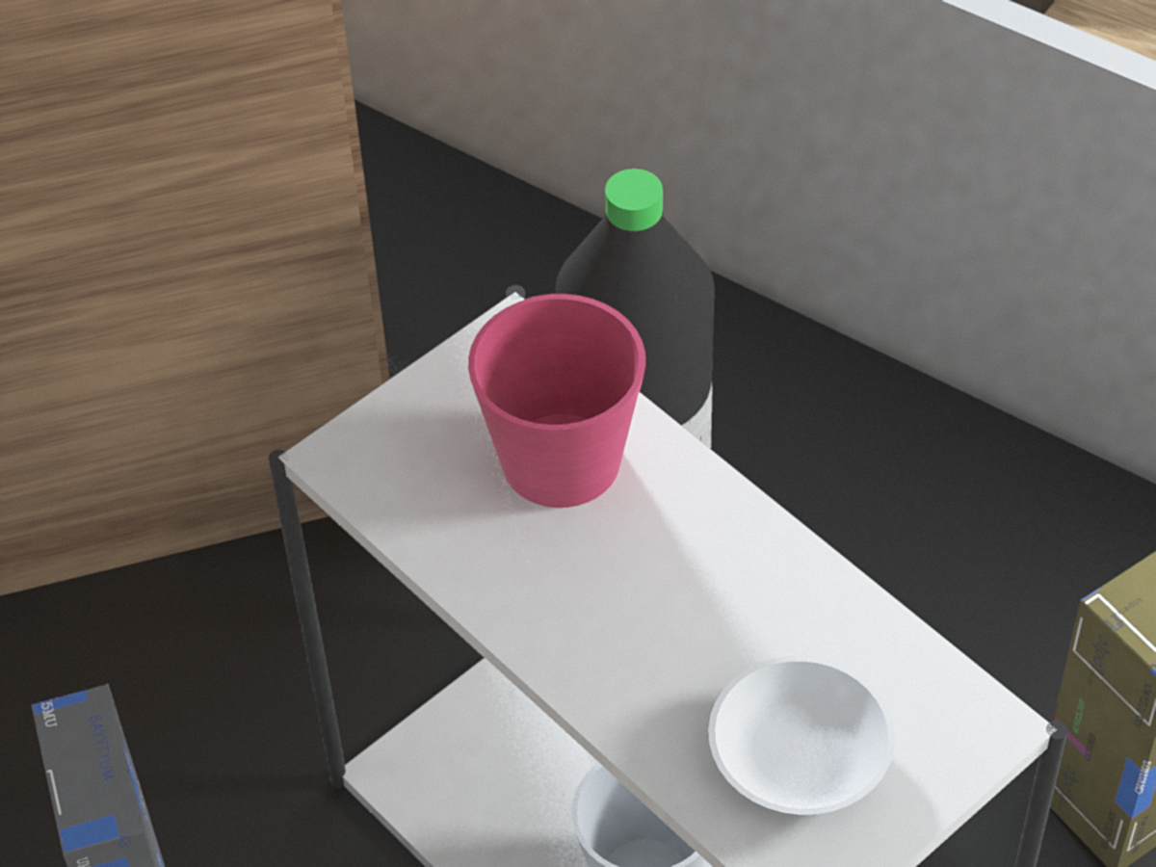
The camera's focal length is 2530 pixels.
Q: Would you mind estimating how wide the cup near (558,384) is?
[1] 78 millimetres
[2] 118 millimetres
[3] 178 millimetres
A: [1] 78 millimetres
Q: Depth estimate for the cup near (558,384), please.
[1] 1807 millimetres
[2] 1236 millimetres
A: [2] 1236 millimetres
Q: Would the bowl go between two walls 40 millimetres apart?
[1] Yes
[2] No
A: [2] No
